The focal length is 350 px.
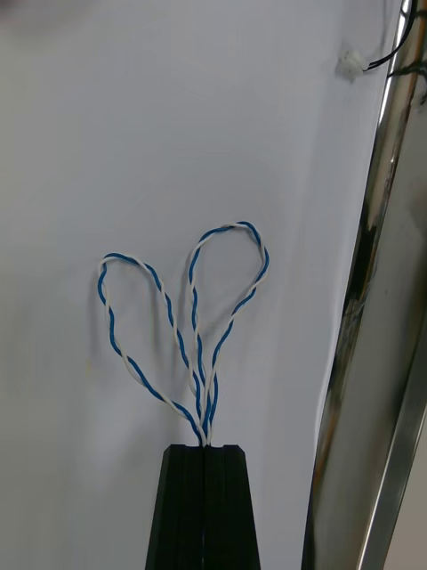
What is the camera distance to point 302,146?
12.6 centimetres

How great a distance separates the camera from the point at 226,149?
0.121 m

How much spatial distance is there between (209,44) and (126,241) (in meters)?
0.070

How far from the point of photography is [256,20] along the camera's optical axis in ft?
0.377

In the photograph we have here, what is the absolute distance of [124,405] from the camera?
0.129m

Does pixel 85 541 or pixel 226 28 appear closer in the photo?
pixel 226 28

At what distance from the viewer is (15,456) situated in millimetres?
125

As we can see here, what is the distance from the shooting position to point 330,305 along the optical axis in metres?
0.138

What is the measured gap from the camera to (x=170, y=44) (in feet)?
0.365

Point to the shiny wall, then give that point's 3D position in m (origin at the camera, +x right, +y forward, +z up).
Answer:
(374,356), at (0.063, 0.131, -0.027)

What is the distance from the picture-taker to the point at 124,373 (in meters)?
0.127

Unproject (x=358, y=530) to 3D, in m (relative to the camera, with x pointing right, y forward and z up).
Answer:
(0.057, 0.129, -0.092)

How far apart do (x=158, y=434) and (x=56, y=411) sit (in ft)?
0.126

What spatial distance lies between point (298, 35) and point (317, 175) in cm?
4.7

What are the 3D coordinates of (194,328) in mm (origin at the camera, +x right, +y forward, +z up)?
(-4, 129, -16)

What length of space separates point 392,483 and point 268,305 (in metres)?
0.077

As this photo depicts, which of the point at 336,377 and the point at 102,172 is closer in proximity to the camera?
the point at 102,172
